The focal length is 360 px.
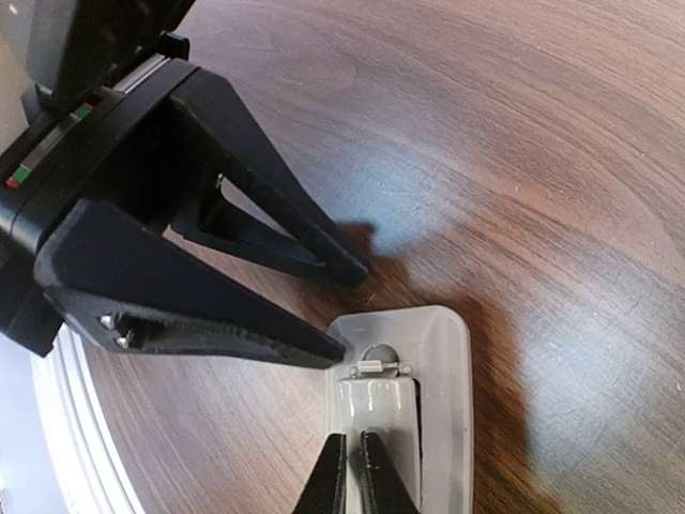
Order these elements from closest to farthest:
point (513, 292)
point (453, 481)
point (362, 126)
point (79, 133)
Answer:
point (79, 133)
point (453, 481)
point (513, 292)
point (362, 126)

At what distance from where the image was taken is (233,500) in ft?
0.449

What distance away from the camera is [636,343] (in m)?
0.089

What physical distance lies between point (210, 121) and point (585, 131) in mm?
131

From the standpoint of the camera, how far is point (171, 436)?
0.164 m

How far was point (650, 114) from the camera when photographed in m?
0.102

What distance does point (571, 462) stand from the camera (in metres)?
0.088

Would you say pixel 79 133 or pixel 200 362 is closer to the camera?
pixel 79 133

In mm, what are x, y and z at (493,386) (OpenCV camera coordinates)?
(48, 43, 107)

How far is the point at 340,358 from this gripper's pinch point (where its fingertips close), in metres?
0.027

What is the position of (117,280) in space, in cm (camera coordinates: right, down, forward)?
(-4.6, 0.5, 6.2)

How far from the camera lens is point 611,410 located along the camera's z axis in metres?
0.087

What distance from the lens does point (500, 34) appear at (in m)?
0.142

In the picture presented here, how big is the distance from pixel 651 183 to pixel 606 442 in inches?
3.56

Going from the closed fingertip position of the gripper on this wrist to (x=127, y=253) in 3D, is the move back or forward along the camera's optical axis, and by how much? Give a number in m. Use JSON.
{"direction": "back", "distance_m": 0.028}

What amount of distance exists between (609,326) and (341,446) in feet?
0.296

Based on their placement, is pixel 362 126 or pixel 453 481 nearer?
pixel 453 481

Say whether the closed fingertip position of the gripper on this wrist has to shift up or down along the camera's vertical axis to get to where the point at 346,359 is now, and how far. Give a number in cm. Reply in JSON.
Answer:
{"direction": "up", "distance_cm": 2.2}

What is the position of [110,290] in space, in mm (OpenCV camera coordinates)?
(-46, 7, 61)

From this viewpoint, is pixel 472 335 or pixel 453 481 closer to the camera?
pixel 453 481

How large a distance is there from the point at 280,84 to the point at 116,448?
259mm

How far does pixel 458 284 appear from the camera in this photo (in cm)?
12.3

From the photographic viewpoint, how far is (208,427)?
0.155 meters

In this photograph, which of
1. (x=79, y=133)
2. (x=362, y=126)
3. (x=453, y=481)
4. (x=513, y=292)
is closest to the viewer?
(x=79, y=133)

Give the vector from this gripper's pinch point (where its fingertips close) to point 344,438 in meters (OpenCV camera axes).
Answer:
(-0.003, -0.008, -0.007)

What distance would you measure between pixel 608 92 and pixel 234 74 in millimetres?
229

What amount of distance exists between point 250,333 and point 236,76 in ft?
0.699
